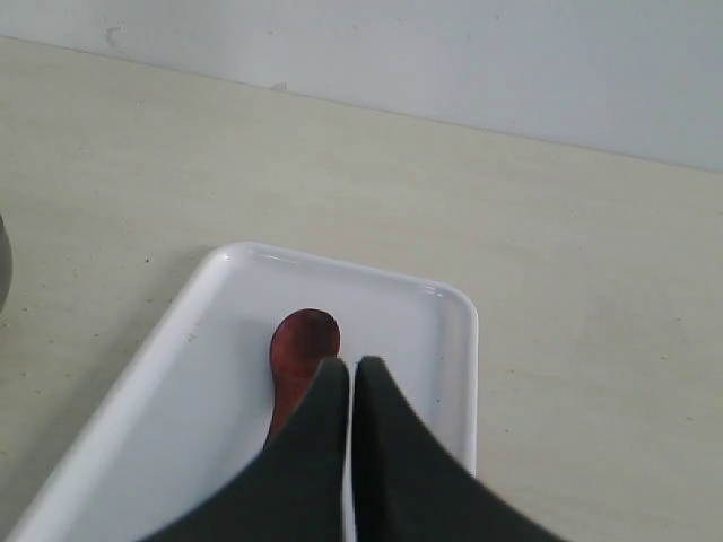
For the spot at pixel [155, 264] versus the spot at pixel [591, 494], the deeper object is the spot at pixel [155, 264].
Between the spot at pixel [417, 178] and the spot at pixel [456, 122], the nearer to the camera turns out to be the spot at pixel [417, 178].
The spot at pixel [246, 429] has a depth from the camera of 31.2 centimetres.
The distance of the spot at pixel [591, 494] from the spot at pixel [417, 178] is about 34.9 centimetres.
